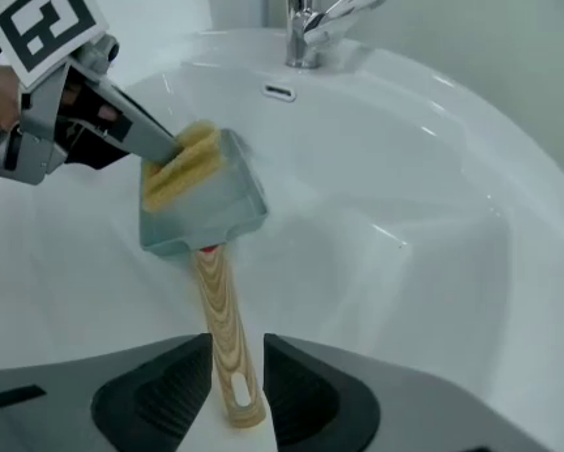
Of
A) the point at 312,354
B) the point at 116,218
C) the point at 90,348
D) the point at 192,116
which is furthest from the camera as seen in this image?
the point at 192,116

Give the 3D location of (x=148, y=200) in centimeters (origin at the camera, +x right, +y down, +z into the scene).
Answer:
(-13.1, -2.7, 16.7)

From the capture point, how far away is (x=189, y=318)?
180 millimetres

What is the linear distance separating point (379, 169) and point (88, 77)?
0.918 feet

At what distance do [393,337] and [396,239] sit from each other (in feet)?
0.389

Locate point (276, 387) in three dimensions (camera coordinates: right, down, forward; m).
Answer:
(0.001, 0.084, 0.086)

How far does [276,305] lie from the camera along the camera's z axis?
0.672 ft

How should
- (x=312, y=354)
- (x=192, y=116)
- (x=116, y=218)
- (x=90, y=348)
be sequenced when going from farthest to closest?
(x=192, y=116), (x=116, y=218), (x=90, y=348), (x=312, y=354)

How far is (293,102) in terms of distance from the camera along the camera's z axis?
0.239 meters

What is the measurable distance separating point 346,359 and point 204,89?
407mm

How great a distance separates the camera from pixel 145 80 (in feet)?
0.960

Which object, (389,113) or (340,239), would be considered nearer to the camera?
(389,113)

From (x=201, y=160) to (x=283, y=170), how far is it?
154 mm

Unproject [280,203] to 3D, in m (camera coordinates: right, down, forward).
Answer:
(-0.002, -0.032, 0.280)

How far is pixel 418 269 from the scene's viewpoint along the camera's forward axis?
0.207 m

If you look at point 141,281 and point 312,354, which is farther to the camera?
point 141,281

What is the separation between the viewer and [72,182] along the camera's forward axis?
0.810 ft

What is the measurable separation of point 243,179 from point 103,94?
21.0cm

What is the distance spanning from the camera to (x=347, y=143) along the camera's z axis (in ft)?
0.757

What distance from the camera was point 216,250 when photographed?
190 millimetres

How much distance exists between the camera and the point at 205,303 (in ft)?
0.512

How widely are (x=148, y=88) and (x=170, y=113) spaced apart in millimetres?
72
